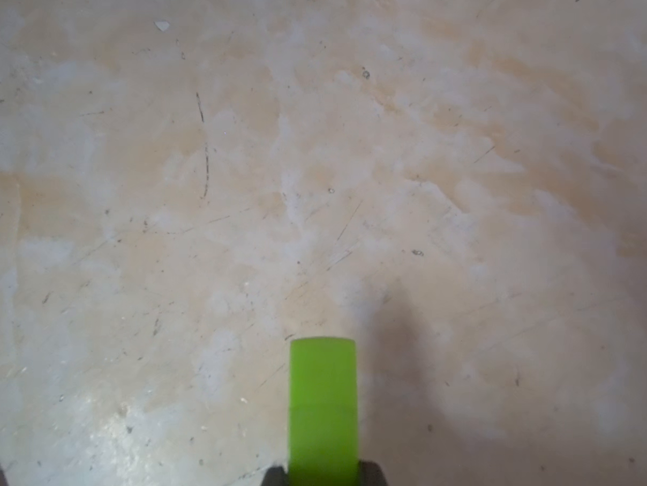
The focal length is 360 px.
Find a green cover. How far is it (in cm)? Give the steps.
Pixel: (324, 391)
Opposite edges: (289, 461), (357, 461)
Size in the image = 357 - 289 = 68 px
True size ≈ 1.7 cm
Depth = focal length · true size / size in the image = 360 · 1.7 / 68 = 9.0 cm
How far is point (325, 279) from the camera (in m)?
0.138
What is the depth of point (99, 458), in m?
0.133
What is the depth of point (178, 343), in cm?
13.9
